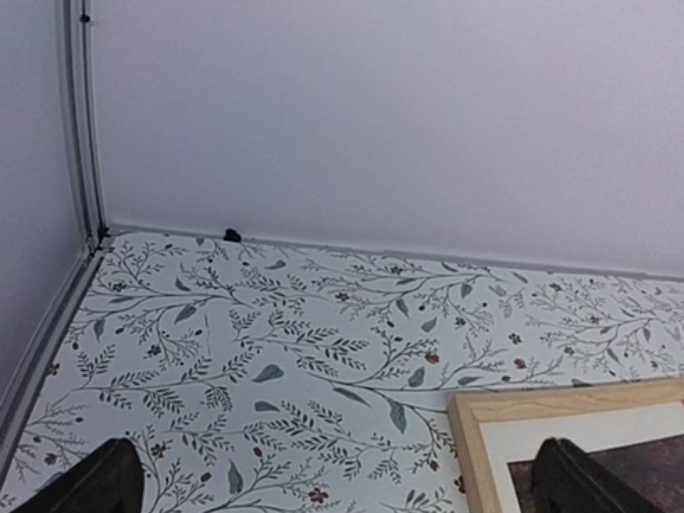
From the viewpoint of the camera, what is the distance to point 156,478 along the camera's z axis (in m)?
0.338

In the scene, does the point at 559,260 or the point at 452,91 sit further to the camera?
the point at 559,260

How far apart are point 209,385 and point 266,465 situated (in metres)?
0.098

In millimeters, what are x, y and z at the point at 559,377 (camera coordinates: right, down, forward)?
(249, 140, 494)

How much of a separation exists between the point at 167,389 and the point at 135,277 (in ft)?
0.550

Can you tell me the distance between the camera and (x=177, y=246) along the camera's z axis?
0.576 meters

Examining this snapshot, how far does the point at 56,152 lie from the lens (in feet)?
1.568

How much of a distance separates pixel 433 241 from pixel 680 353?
0.403 metres

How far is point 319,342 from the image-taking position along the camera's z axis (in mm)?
491

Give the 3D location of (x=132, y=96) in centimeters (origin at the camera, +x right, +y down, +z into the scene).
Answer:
(-25.0, -18.9, 50.6)

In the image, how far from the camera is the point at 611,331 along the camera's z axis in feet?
1.865

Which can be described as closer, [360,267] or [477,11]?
[477,11]

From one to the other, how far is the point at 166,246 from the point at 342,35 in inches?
13.14

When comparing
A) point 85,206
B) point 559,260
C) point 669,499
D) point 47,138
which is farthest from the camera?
point 559,260

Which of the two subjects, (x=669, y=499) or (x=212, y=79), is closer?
(x=669, y=499)

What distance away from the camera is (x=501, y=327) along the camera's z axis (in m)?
0.550

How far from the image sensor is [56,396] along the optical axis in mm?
374

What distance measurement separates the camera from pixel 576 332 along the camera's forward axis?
558mm

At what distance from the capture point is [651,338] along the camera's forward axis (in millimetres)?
566

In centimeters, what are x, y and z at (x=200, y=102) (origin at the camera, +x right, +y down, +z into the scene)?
(-16.5, -18.0, 51.8)

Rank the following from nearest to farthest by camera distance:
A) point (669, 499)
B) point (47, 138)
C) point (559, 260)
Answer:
point (669, 499), point (47, 138), point (559, 260)

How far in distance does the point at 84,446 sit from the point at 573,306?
0.604 meters

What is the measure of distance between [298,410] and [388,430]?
8.5 cm
